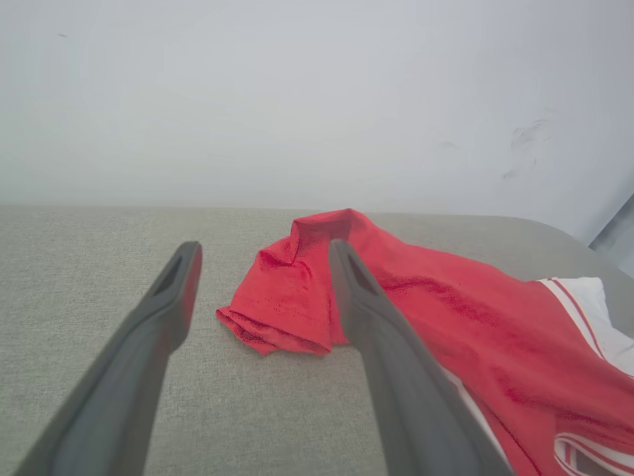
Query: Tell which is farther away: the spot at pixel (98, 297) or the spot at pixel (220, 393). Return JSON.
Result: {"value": "spot at pixel (98, 297)"}
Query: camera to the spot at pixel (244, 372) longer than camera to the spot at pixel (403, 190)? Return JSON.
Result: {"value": false}
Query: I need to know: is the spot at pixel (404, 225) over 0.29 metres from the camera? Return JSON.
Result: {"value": true}
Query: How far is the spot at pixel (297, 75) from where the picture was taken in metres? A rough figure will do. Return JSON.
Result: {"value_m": 0.48}
